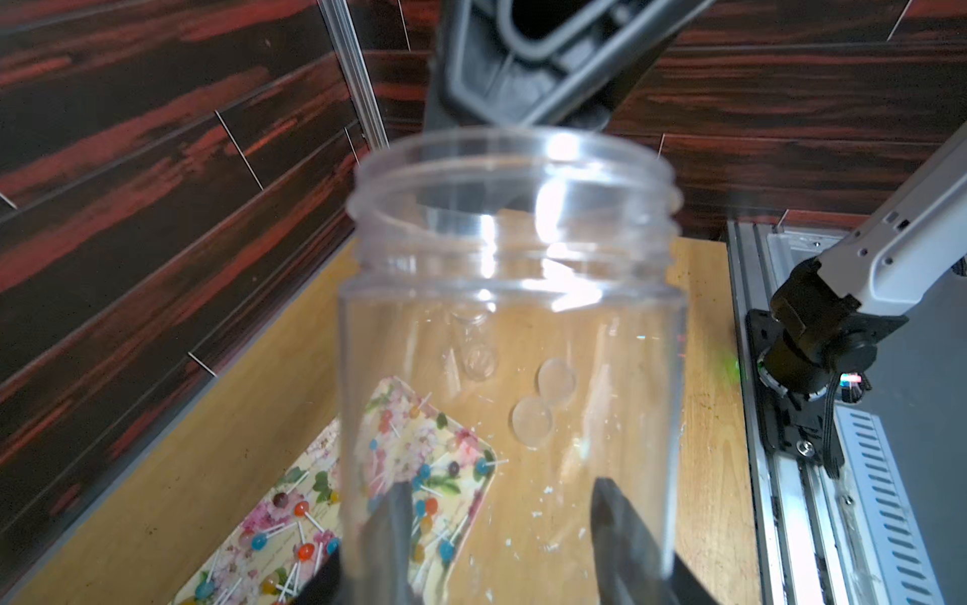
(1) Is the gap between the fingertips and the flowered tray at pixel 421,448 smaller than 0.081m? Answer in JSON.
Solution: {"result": true}
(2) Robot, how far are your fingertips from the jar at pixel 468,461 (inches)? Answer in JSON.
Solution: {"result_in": 1.8}
